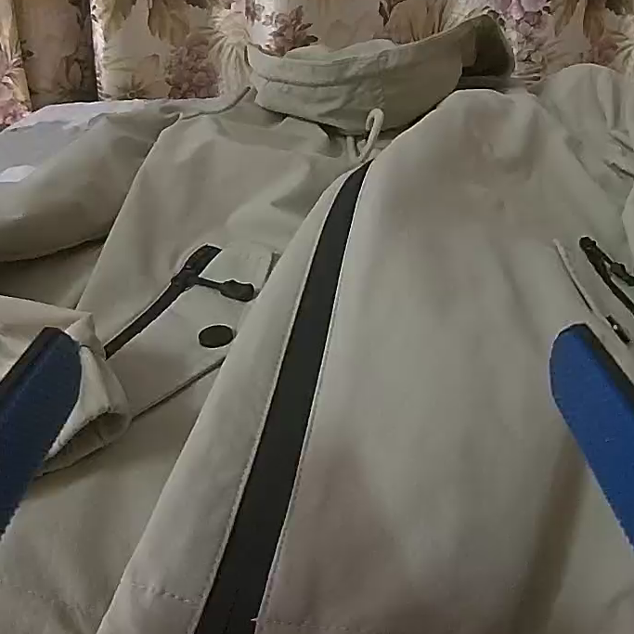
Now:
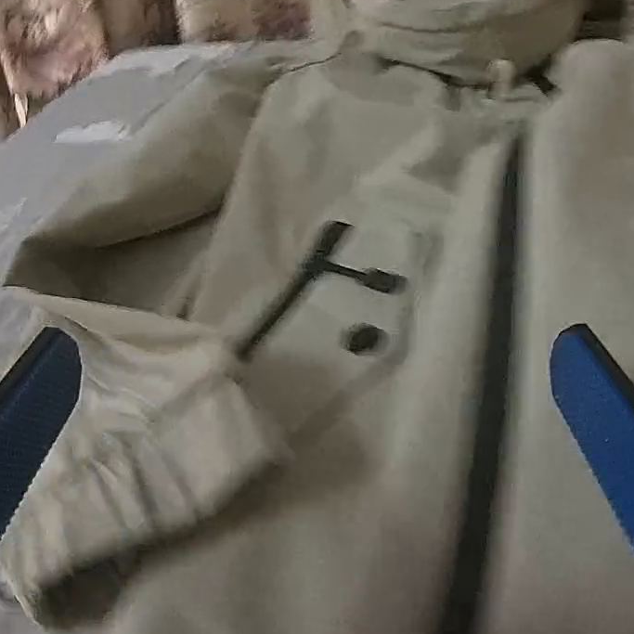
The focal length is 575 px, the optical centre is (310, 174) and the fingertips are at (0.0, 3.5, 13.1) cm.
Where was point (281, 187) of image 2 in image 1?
[162, 217]
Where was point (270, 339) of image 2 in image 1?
[136, 337]
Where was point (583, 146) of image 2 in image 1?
[417, 172]
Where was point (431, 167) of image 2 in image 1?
[292, 200]
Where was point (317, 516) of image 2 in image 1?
[155, 472]
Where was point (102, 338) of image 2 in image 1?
out of view
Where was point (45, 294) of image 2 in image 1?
out of view
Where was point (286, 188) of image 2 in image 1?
[166, 217]
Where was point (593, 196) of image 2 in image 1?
[417, 212]
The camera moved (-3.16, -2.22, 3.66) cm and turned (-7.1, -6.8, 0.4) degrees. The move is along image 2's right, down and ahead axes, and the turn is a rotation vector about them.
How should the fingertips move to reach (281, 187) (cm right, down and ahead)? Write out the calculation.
Match in image 1: (162, 217)
Lens distortion: too large to triangulate
Depth by eye ≈ 29.4 cm
Right of the camera = (x - centre x) · depth / focal length = (281 - 310) · 29.4 / 575 = -1.5 cm
Down from the camera = (y - centre y) · depth / focal length = (187 - 174) · 29.4 / 575 = 0.7 cm
Offset = (right, down, depth) - fingertips = (-1.5, 0.7, 29.4) - (0.0, 3.5, 13.1) = (-1.5, -2.8, 16.3) cm
Would the fingertips close on that exact spot? no
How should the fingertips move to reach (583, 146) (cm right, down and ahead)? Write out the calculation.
Match in image 1: (417, 172)
Lens distortion: too large to triangulate
Depth by eye ≈ 22.4 cm
Right of the camera ≈ 11.6 cm
Down from the camera ≈ -1.2 cm
Offset = (right, down, depth) - fingertips = (11.6, -1.2, 22.4) - (0.0, 3.5, 13.1) = (11.6, -4.7, 9.3) cm
Would the fingertips close on that exact spot? no
